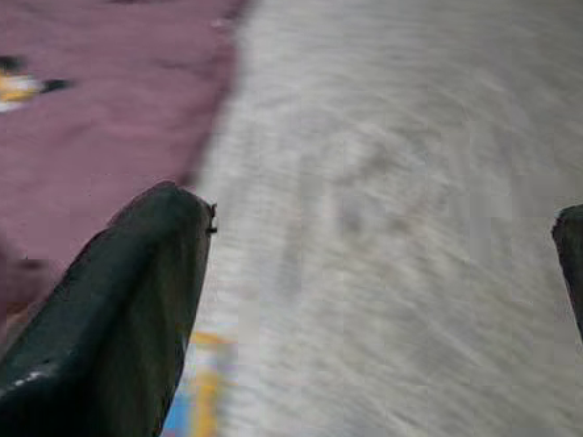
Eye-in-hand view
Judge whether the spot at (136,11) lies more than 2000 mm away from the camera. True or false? false
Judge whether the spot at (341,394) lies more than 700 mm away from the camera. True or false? false
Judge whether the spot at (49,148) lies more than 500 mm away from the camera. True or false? true
